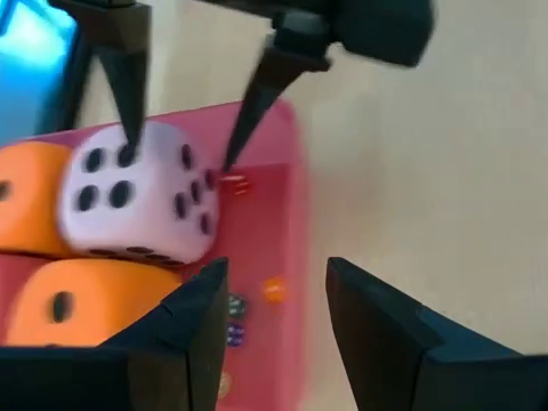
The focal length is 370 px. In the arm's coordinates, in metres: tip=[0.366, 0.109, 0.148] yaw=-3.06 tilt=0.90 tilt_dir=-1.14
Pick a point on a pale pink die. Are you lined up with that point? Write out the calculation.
Pale pink die: at (139, 195)
Spot straight below the gripper: (347, 336)
Offset right in the picture ≈ -0.089 m
Offset up in the picture ≈ 0.067 m
Picture right, in the arm's axes = (cos(yaw), sin(yaw)) = (cos(-3.06), sin(-3.06)) = (-0.997, -0.082)
Picture up, in the arm's axes = (-sin(yaw), cos(yaw)) = (0.082, -0.997)
Move = offset right × picture right + offset up × picture up = -0.089 × (-0.997, -0.082) + 0.067 × (0.082, -0.997) = (0.094, -0.060) m
New position = tip + move = (0.366, 0.109) + (0.094, -0.060) = (0.460, 0.049) m
Length of the move = √(0.094² + (-0.060)²) = 0.112 m
Lined up (within 0.02 m)? 0.112 ≥ 0.02, so no
